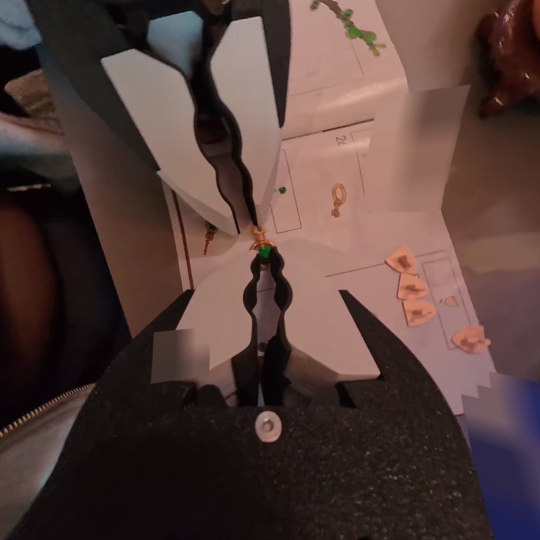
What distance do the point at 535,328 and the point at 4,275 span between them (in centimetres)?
36.8

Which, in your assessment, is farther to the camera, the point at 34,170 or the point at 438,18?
the point at 34,170

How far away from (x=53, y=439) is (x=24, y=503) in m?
0.043

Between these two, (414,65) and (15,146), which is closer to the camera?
(414,65)

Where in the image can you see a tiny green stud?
(264,252)

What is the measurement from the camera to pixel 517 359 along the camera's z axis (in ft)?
0.447

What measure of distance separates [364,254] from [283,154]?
0.292ft

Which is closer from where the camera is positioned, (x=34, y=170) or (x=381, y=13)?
(x=381, y=13)

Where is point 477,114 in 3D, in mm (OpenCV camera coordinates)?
(142, -107, 156)

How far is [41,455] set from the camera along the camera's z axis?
0.151 m

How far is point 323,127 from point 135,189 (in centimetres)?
14.0

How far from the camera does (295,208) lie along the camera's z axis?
15.4 centimetres

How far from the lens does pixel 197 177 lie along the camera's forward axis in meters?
0.115

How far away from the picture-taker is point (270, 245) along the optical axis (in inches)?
5.96

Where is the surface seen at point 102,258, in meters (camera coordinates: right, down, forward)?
(-0.179, -0.012, 0.242)

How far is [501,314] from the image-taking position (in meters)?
0.140

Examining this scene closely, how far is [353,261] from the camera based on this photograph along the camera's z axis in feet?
0.487

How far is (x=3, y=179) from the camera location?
0.247 meters
